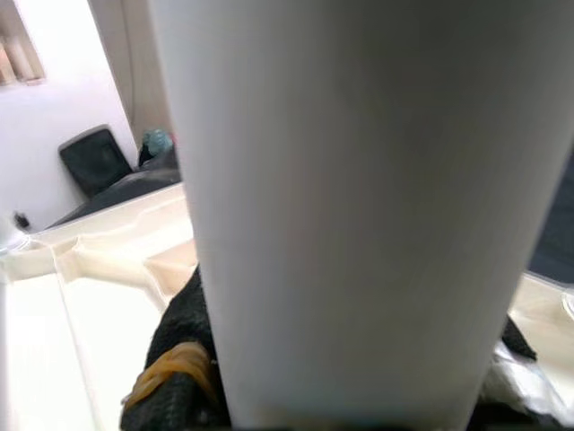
Operator: Estimate the distance from the camera to the spot at (469, 112). (in meters) Format: JSON
Robot: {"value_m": 0.042}
Operator: What depth would a depth sensor at the camera report for the spot at (479, 215)? (in meters) Format: JSON
Robot: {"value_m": 0.048}
Operator: distance the spot at (126, 417) and the spot at (169, 28)
(in meters) Format: JSON
Robot: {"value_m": 0.066}
Operator: Need depth of the spot at (493, 281) from the camera. (in meters) Format: JSON
Robot: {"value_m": 0.054}
Operator: how far is the spot at (446, 352) from the spot at (329, 188) in real life
(in meters) Format: JSON
Robot: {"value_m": 0.035}
Operator: please estimate depth for the spot at (169, 28)
(in meters) Format: JSON
Robot: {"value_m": 0.047}
